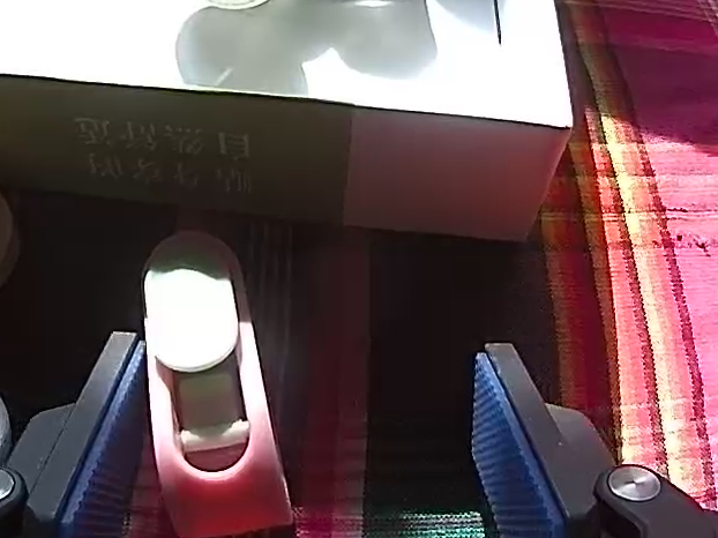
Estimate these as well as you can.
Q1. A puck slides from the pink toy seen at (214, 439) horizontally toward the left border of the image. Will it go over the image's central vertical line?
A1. no

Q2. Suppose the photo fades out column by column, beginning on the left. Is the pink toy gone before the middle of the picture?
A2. yes

